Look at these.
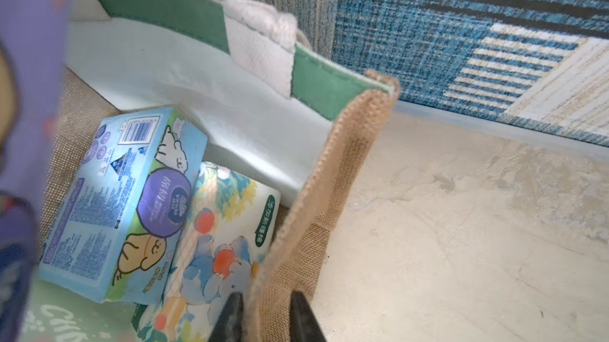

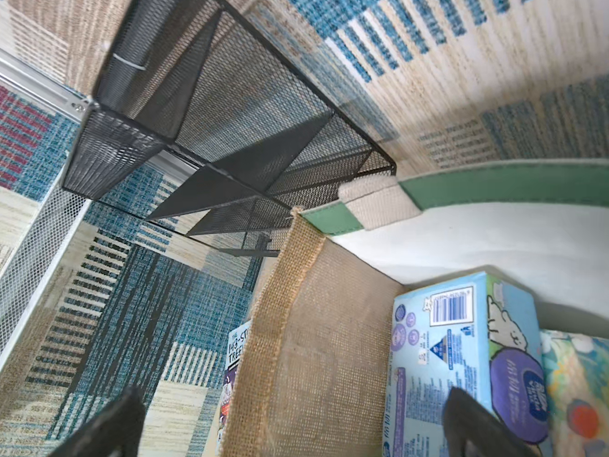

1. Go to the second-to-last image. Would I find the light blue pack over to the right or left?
left
